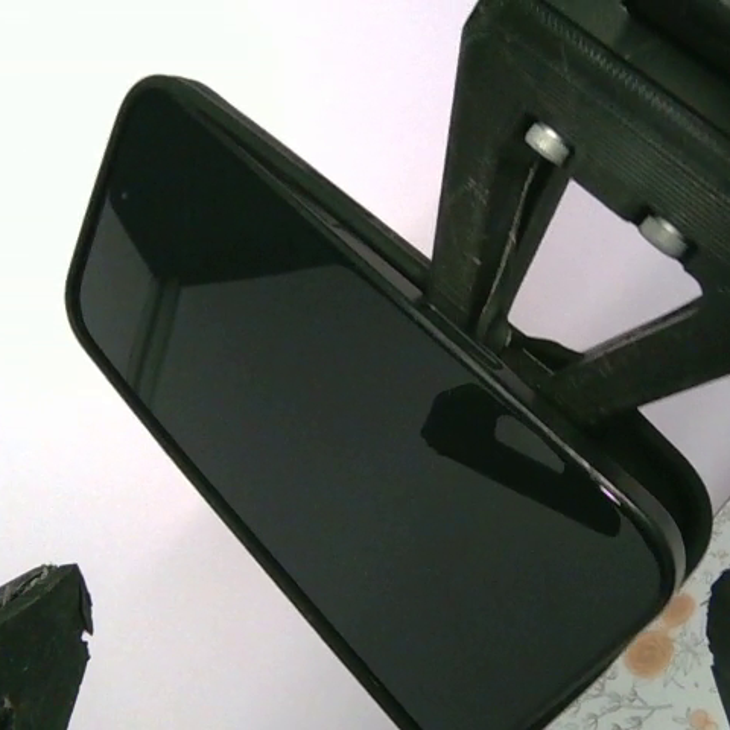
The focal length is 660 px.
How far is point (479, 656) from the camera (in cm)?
12.3
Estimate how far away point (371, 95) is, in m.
0.44
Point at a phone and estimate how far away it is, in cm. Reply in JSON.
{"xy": [464, 543], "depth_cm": 11.9}
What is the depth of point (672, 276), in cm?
51.3
